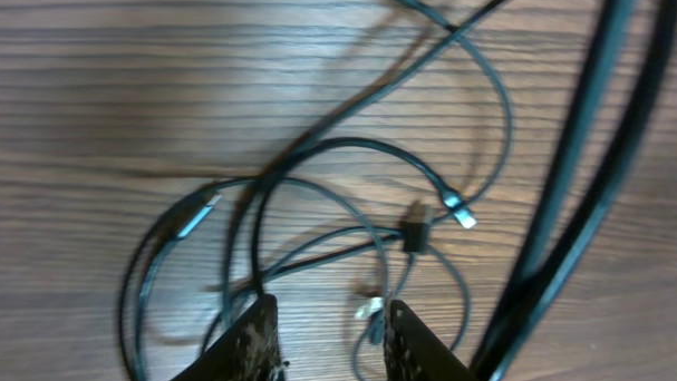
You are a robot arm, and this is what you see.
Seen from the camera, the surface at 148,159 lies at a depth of 0.174 metres.
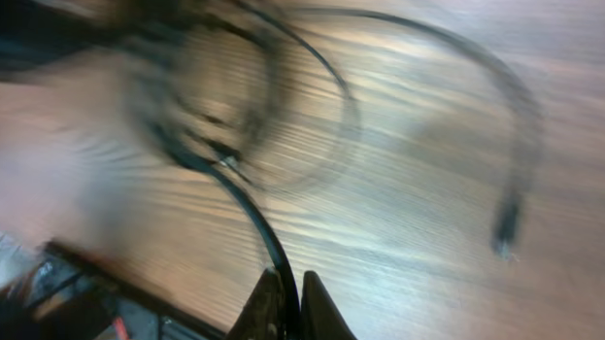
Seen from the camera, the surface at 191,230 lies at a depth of 0.371 metres.
